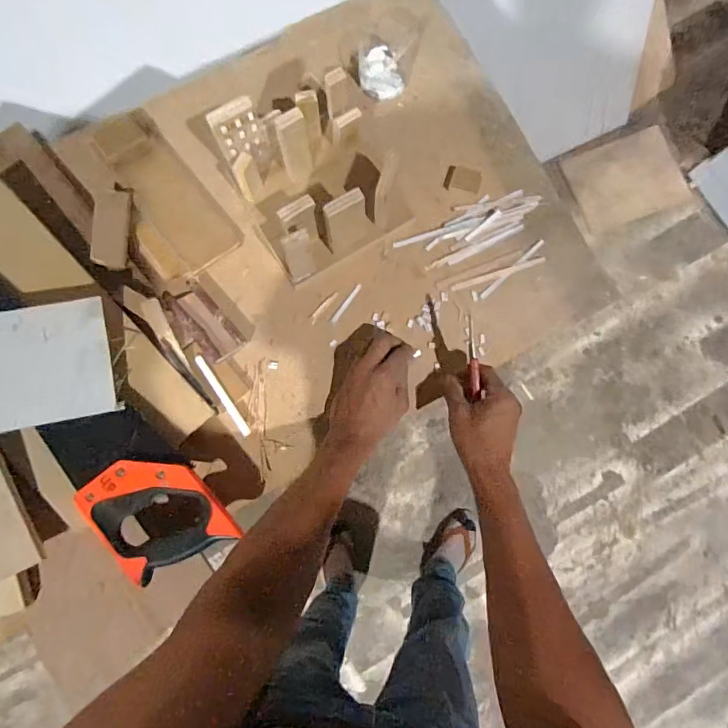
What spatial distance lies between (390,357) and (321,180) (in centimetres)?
24.0

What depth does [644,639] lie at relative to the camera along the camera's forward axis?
1.20m

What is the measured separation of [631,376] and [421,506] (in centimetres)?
65.7

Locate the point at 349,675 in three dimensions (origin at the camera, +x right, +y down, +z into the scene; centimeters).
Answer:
(-3.5, 77.5, 115.4)

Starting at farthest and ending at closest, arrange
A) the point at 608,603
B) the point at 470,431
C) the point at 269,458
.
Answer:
the point at 608,603 > the point at 269,458 > the point at 470,431

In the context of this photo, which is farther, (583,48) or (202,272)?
(583,48)

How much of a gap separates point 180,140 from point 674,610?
1519 millimetres

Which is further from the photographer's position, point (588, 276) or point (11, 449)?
point (588, 276)

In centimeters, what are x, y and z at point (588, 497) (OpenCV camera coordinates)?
(60.6, 36.1, 125.1)

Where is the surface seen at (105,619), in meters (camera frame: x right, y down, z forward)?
(-0.274, 0.271, 0.493)

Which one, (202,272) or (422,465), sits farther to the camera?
(422,465)

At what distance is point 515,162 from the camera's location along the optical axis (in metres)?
0.59

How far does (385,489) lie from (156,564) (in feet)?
2.67

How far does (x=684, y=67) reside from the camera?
1340 millimetres

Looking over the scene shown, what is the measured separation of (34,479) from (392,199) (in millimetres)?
501

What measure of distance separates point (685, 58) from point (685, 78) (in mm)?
54

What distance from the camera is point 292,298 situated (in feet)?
1.83

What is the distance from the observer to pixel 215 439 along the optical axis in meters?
0.53

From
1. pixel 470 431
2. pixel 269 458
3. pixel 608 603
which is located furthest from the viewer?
pixel 608 603

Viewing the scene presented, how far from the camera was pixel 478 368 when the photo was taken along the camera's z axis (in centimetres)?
50.2

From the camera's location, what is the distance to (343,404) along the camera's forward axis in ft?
1.70

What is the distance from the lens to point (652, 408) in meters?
1.26

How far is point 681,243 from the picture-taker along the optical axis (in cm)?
135.6
